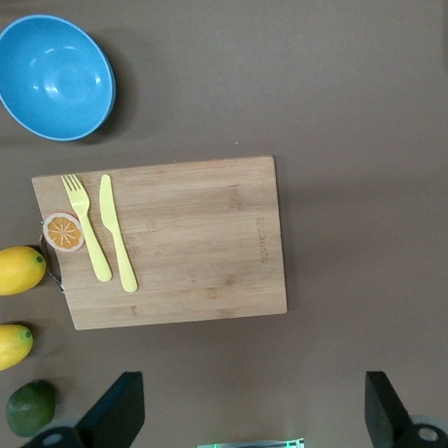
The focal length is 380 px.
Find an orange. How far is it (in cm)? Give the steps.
Position in the image: (63, 232)
Edges: (43, 232), (82, 232)
Size in pixels = 82 - 43 = 39 px
Physical size ≈ 5.5 cm
Depth = focal length · physical size / size in pixels = 380 · 5.5 / 39 = 53.6 cm
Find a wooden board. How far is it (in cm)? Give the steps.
Position in the image: (201, 223)
Edges: (162, 165), (175, 321)
Size in pixels = √((175 - 162)² + (321 - 165)²) = 157 px
Physical size ≈ 23.6 cm
Depth = focal length · physical size / size in pixels = 380 · 23.6 / 157 = 57.1 cm
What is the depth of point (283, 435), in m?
0.666
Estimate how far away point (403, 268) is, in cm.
57.2
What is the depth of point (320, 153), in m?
0.516
